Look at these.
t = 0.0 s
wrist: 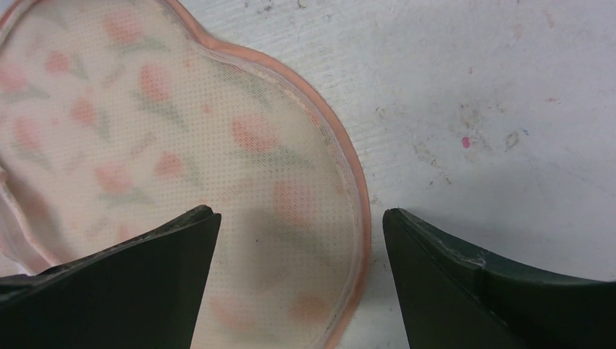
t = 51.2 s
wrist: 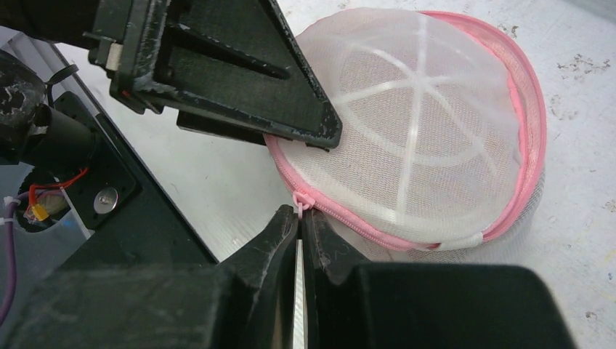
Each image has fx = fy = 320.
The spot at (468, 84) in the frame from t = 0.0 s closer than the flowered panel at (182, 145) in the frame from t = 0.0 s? yep
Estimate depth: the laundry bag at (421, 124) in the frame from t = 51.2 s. 15.6 cm
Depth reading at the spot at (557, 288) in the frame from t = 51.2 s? 22.2 cm
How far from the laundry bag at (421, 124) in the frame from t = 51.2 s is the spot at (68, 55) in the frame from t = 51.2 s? 51.9 cm
